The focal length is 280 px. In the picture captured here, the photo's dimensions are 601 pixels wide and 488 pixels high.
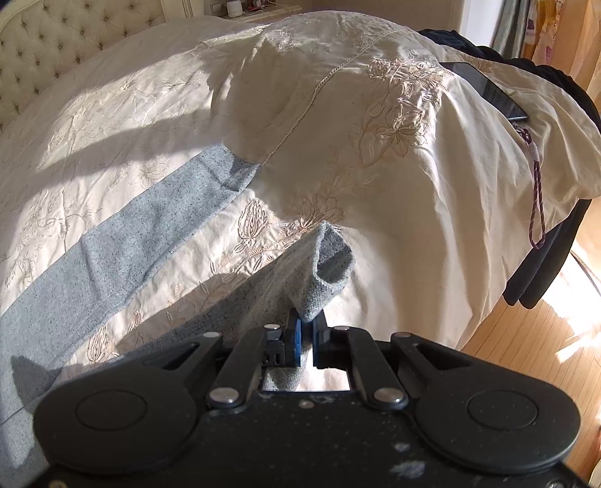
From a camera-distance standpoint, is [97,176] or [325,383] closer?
[325,383]

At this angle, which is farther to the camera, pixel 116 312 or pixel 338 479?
pixel 116 312

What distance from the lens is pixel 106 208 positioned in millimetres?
390

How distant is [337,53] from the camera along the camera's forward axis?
1.228 ft

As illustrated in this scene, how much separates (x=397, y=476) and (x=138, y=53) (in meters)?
1.507

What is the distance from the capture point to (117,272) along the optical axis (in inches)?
12.65

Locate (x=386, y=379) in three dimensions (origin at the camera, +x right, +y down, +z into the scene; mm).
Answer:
(19, 33, 61)

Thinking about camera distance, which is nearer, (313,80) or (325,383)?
(325,383)

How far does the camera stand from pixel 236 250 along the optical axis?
330 millimetres

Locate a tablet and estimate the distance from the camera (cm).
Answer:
(484, 88), 32.2 cm

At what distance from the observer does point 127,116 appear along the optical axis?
1.809 ft

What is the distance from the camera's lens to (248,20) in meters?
1.264

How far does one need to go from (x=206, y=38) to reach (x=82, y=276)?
3.263 feet

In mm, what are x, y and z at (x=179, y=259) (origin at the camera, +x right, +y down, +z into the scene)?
(-163, 20, 326)

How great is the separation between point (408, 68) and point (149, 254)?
419 mm

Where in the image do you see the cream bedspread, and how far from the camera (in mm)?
[394,210], 296 mm

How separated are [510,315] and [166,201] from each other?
105.7 cm

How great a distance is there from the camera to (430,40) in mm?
377

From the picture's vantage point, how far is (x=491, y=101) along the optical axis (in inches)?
12.00

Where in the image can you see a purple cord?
(537, 210)

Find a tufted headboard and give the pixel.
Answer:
(56, 49)
